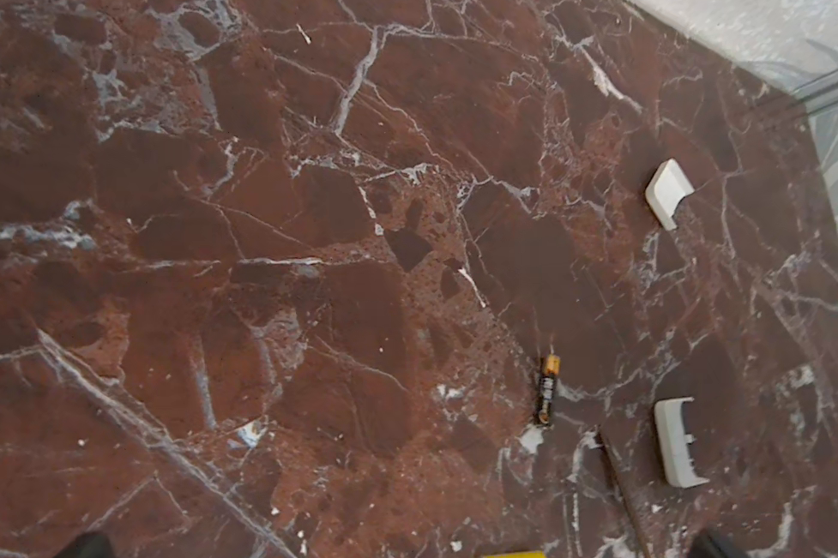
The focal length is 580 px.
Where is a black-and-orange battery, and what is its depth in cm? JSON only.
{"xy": [551, 362], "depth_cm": 36.1}
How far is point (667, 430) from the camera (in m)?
0.402
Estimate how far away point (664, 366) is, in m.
0.437
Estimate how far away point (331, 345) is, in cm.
28.8
